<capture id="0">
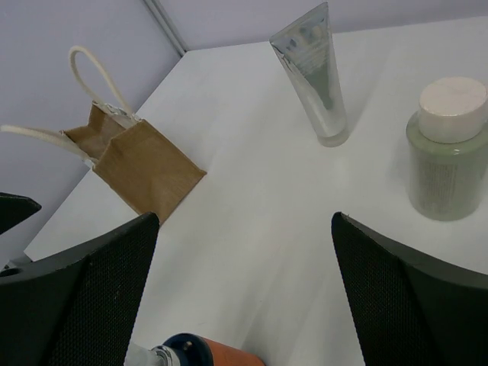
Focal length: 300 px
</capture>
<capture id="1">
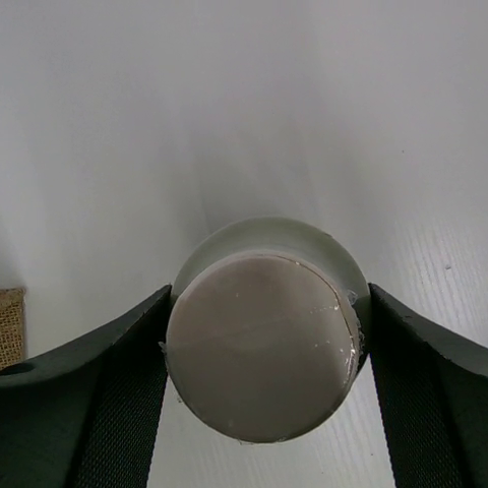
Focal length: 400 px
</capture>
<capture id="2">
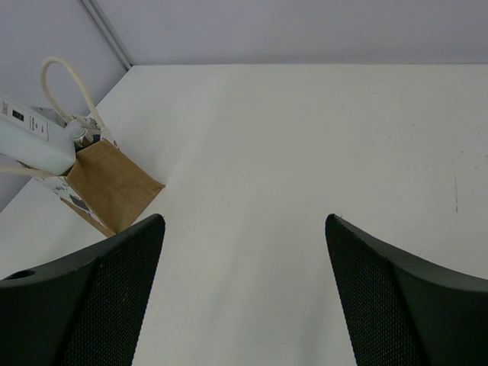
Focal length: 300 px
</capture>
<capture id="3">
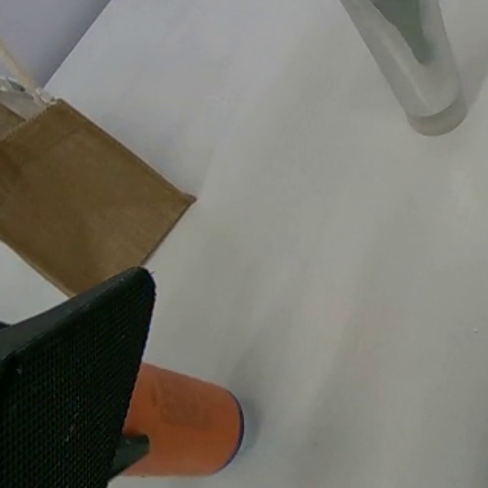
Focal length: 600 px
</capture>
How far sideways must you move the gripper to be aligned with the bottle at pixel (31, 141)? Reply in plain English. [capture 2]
The TCP must translate sideways to align with the bottle at pixel (31, 141), by 294 mm to the left.
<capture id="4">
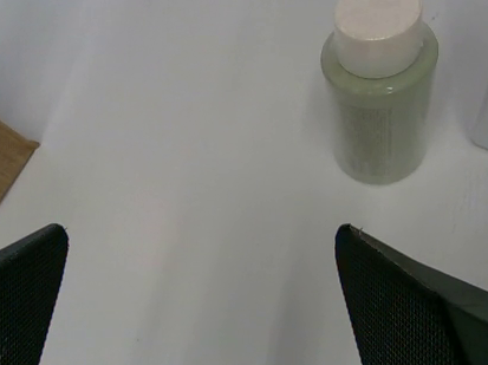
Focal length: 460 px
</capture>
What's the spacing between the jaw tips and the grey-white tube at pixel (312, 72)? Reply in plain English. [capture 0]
The straight-line distance between the gripper tips and the grey-white tube at pixel (312, 72) is 276 mm.
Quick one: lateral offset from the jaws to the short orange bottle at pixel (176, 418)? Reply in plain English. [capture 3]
Measured left/right from the fingertips, the short orange bottle at pixel (176, 418) sits 84 mm to the left.
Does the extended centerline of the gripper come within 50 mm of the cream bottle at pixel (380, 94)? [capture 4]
No.
